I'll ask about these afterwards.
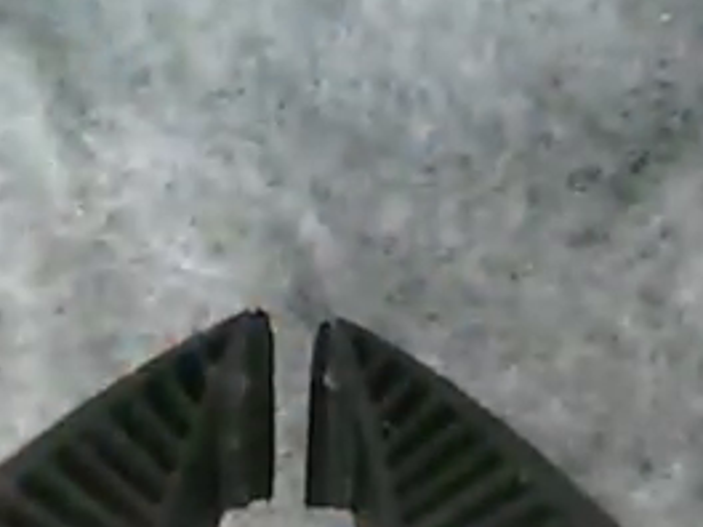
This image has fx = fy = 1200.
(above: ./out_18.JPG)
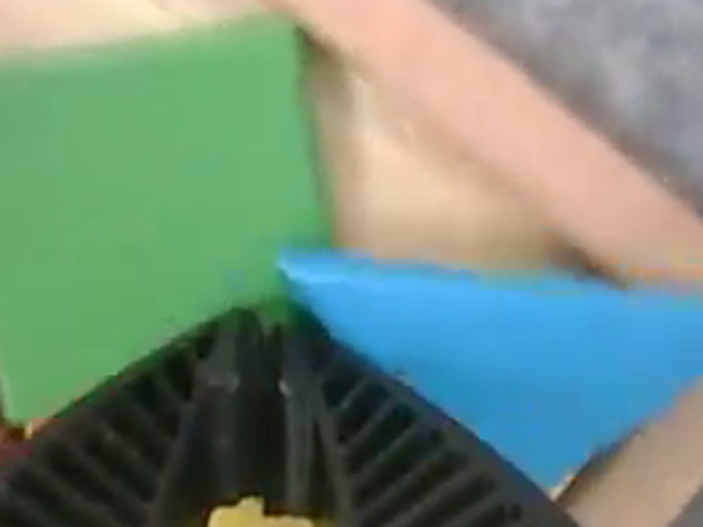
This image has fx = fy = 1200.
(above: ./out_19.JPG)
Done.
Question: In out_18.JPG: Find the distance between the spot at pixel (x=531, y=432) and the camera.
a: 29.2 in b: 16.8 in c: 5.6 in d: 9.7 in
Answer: c

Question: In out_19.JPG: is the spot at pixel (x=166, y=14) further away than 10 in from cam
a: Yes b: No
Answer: b

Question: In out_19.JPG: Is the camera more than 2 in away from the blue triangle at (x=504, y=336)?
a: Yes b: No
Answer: a

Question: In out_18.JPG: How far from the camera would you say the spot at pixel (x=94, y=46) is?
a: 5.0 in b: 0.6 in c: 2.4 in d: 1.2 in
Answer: a

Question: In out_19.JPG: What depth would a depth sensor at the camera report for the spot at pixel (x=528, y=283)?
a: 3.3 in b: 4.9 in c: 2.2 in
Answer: b

